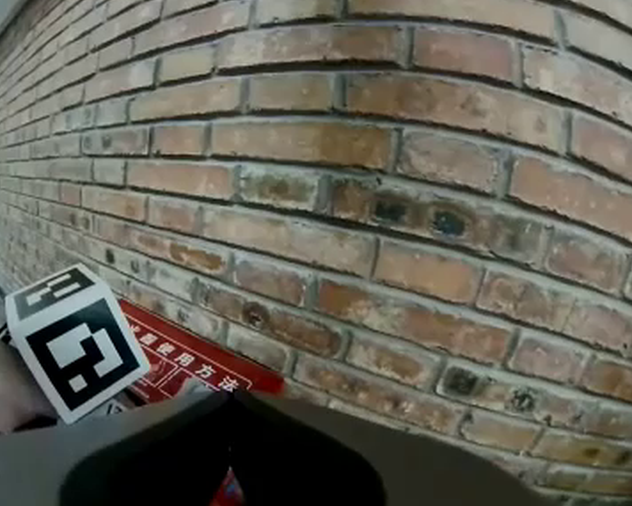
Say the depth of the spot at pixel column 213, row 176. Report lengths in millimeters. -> 346 millimeters
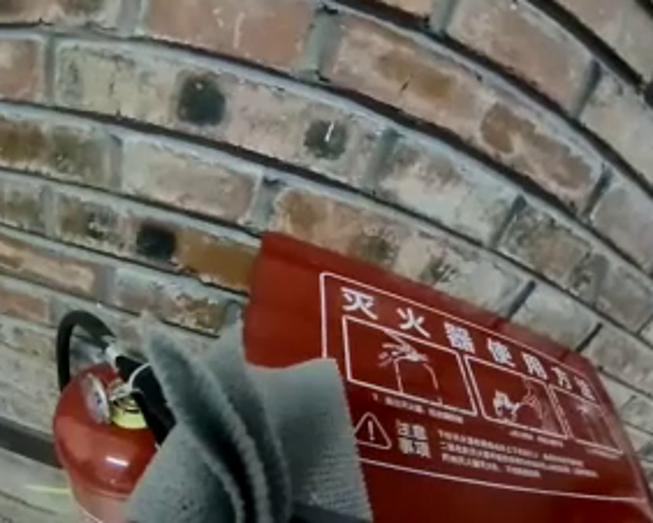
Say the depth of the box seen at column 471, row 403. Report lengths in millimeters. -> 191 millimeters
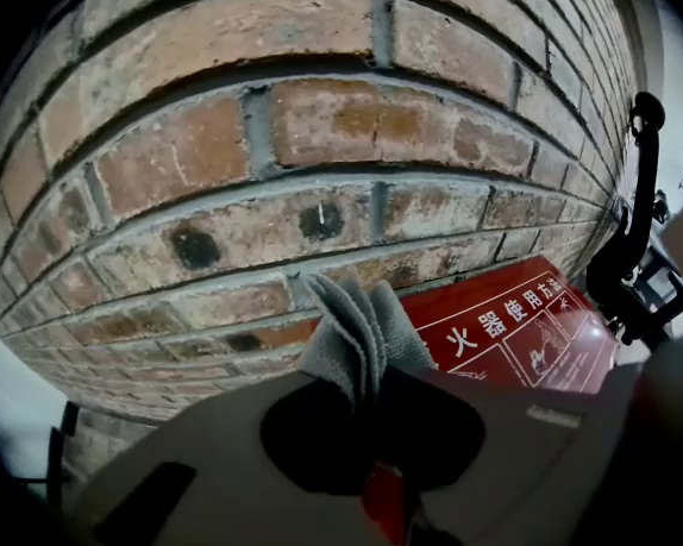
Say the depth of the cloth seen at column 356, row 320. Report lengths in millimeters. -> 84 millimeters
